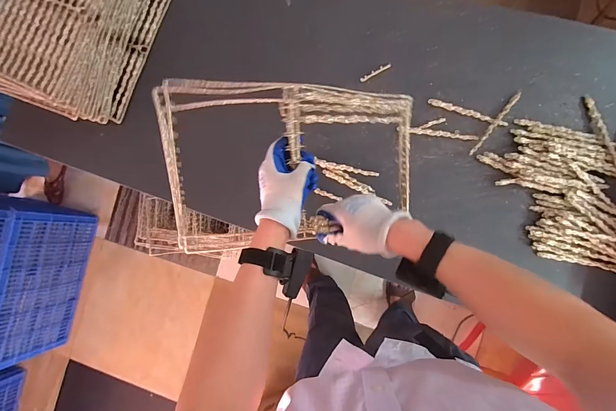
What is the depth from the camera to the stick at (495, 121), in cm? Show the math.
Edge pixels: (521, 94), (469, 156)
True size across the line of sight ≈ 16.1 cm
Apparent size = √((521 − 469)² + (156 − 94)²) = 81 px
Focal length ≈ 320 px
Distance from the camera = focal length × true size ÷ apparent size = 320 × 16.1 ÷ 81 = 63.6 cm
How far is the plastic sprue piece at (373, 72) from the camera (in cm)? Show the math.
Edge pixels: (359, 82), (391, 64)
True size across the line of sight ≈ 7.8 cm
Apparent size = √((391 − 359)² + (82 − 64)²) = 37 px
Distance from the camera = focal length × true size ÷ apparent size = 320 × 7.8 ÷ 37 = 67.5 cm
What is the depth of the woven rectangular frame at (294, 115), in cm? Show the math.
Edge pixels: (165, 165), (409, 165)
True size across the line of sight ≈ 36.2 cm
Apparent size = 409 − 165 = 244 px
Distance from the camera = focal length × true size ÷ apparent size = 320 × 36.2 ÷ 244 = 47.5 cm
